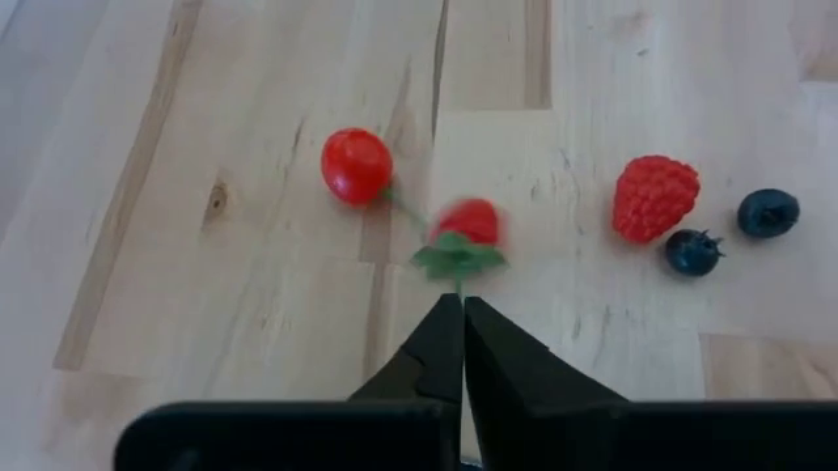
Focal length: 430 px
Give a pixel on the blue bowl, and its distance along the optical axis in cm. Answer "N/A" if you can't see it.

N/A

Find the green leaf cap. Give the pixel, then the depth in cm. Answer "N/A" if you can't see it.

<457, 257>, 13.7 cm

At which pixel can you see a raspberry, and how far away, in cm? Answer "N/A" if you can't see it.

<651, 198>, 12.7 cm

